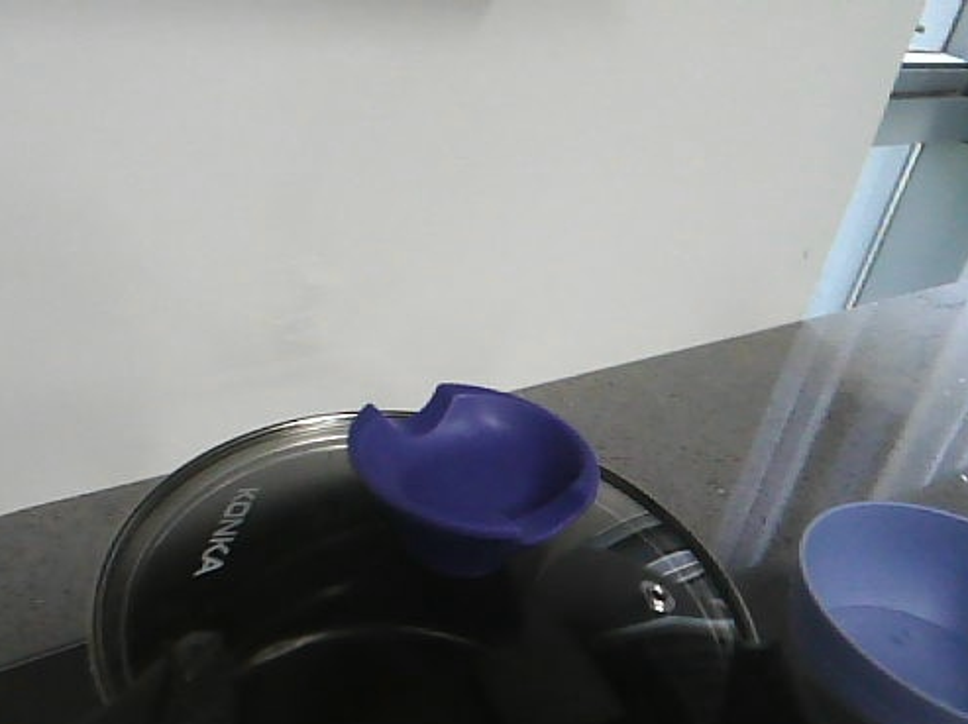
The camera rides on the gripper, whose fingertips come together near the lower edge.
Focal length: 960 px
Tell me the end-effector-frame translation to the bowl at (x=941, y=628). right: 231 millimetres; down: 190 millimetres; forward: 320 millimetres
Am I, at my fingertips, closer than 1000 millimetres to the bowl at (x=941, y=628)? yes
